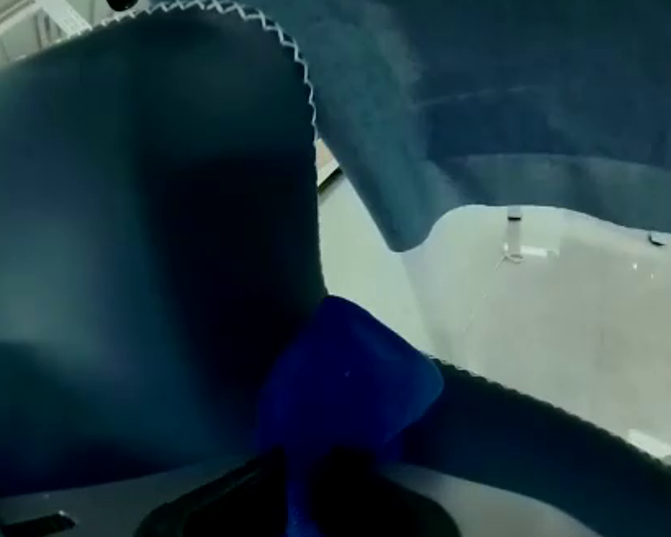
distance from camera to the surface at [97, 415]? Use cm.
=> About 8.9 centimetres
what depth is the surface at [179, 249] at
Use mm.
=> About 116 millimetres
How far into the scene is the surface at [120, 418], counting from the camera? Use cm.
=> About 9.6 centimetres
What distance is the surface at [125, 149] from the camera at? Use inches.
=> About 3.8 inches
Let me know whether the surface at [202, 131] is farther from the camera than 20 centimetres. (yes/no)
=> No
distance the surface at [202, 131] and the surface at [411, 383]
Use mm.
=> About 162 millimetres
